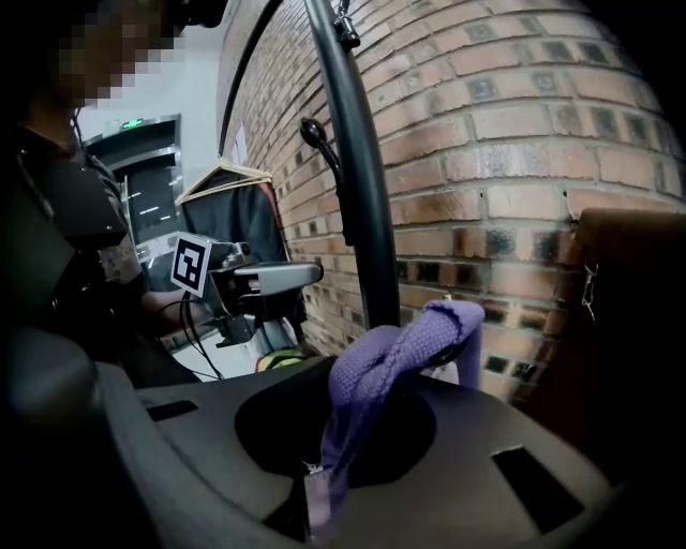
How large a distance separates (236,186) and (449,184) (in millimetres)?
783

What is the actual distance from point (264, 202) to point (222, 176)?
24.9 centimetres

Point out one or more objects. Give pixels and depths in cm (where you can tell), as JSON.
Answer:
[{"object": "knobbed hook", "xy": [313, 134], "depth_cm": 10.2}, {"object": "purple backpack strap", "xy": [407, 349]}, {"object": "hanger", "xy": [221, 164]}]

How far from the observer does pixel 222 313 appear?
0.160 m

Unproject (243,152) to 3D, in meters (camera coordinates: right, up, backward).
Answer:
(-0.654, 0.801, -0.819)

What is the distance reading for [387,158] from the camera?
0.276 m

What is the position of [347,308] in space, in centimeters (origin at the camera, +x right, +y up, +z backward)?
(1.5, -11.5, -54.3)

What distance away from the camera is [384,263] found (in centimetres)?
9.8

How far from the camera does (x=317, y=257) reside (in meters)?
0.573

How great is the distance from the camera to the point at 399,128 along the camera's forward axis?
23.3 centimetres

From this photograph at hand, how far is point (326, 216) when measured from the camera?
18.35 inches

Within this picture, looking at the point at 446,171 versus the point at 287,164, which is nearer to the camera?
the point at 446,171

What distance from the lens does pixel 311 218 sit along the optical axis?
523 millimetres

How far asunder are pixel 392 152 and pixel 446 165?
0.107 meters

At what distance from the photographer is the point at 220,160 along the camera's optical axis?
1.749 ft

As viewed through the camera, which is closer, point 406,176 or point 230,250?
point 230,250

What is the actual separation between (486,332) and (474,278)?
117 millimetres

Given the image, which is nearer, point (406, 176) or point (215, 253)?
point (215, 253)
